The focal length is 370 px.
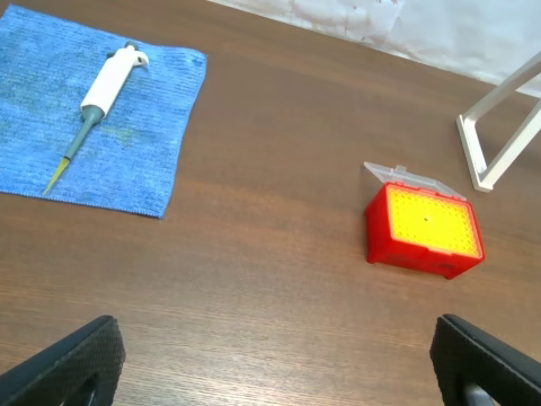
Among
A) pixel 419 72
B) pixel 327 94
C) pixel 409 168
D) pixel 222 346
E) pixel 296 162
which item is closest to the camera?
pixel 222 346

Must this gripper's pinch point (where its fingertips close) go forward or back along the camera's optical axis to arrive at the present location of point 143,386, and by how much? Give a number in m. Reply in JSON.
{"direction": "forward", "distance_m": 0.222}

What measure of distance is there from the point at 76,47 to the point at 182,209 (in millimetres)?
308

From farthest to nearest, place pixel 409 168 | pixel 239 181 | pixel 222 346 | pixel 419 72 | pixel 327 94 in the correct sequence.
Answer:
1. pixel 419 72
2. pixel 327 94
3. pixel 409 168
4. pixel 239 181
5. pixel 222 346

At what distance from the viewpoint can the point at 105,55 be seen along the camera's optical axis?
1.737ft

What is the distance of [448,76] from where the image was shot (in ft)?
2.475

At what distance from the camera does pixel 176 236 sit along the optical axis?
0.404 metres

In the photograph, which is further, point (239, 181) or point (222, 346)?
point (239, 181)

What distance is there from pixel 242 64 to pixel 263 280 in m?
0.373

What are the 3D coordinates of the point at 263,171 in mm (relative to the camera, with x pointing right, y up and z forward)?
(-10, 41, 488)

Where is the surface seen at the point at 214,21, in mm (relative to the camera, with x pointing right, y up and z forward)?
(-100, 323, 650)

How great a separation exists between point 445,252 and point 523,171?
346 millimetres

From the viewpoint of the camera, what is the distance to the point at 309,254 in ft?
1.426

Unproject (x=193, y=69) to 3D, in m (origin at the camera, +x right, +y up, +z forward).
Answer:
(-0.118, 0.204, 0.559)

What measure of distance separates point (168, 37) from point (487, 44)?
0.616 metres

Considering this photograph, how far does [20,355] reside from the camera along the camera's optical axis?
0.308 metres

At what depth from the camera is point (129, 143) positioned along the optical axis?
45.4 cm

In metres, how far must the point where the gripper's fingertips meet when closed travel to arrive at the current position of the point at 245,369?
0.281

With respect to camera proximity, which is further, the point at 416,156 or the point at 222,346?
the point at 416,156

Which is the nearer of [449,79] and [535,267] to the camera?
[535,267]

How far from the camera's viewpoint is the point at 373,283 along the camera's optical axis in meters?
0.435

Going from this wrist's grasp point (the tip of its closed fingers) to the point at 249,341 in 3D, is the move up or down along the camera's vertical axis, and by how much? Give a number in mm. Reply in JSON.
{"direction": "down", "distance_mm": 101}

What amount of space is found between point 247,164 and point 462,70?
57.0 centimetres

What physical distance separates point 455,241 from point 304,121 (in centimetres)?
27.4

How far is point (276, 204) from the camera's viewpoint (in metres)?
0.463

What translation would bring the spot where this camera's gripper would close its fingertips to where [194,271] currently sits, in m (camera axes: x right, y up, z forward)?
(-0.081, -0.036, 0.292)

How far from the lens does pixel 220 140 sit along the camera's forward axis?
49.9 centimetres
